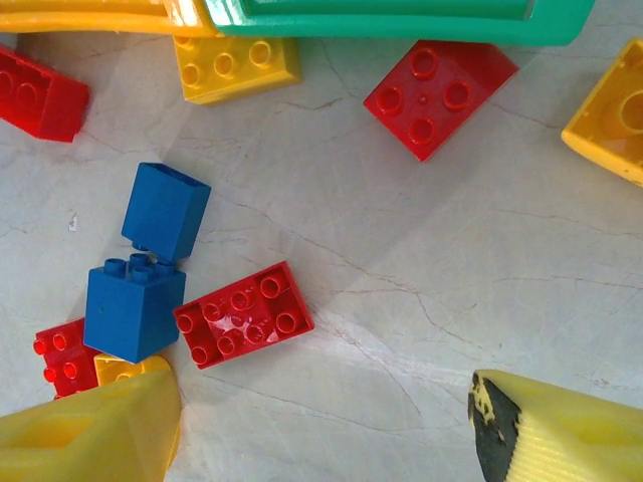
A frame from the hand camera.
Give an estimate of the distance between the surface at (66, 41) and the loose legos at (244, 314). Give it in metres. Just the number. 0.172
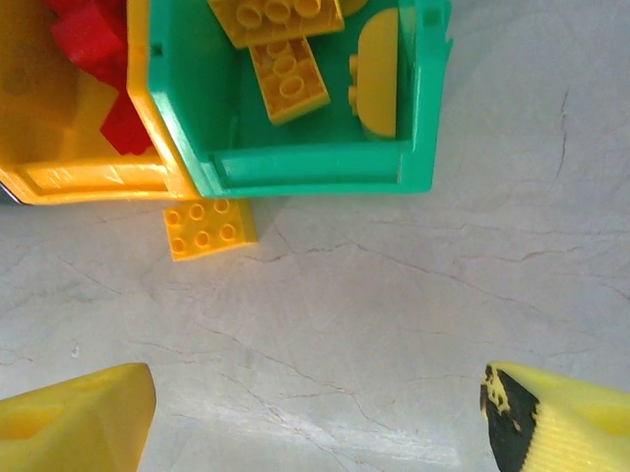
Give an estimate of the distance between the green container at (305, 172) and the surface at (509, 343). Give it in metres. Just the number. 0.139
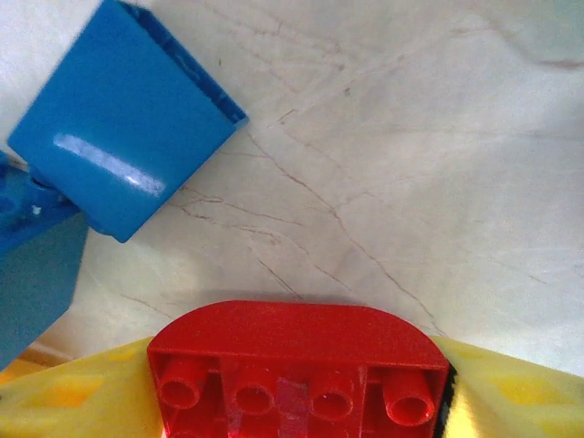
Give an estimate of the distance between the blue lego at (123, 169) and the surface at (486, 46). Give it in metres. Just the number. 0.078
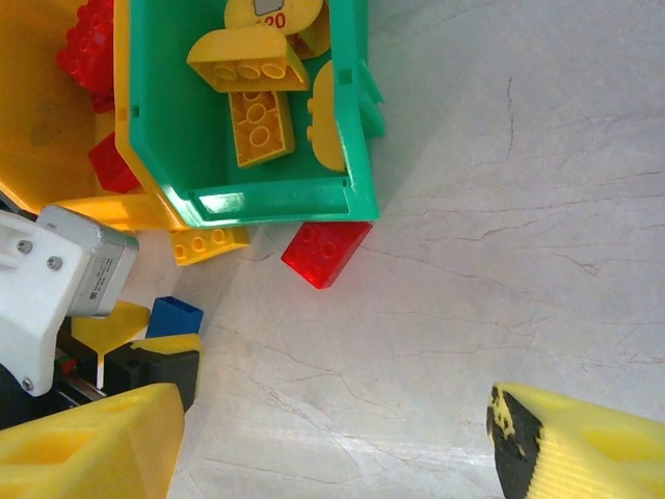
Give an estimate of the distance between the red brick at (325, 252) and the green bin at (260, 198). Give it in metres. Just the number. 0.048
